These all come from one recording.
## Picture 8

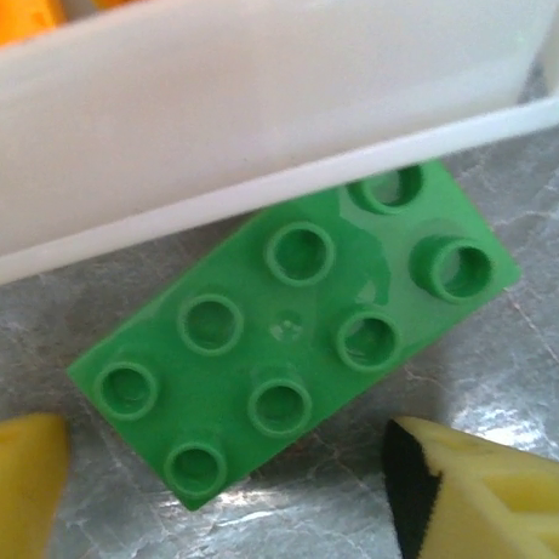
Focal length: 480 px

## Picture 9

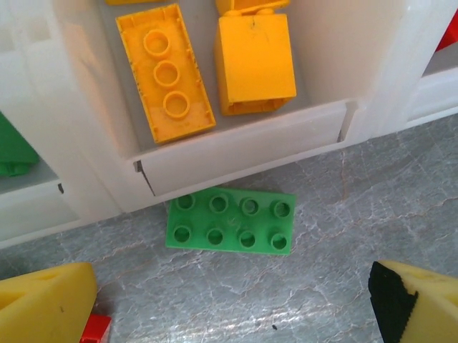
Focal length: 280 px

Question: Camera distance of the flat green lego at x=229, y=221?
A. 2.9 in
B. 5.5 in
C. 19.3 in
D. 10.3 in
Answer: B

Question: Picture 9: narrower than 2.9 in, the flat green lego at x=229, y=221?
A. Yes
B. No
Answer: A

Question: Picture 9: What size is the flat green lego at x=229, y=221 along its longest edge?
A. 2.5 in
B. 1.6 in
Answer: A

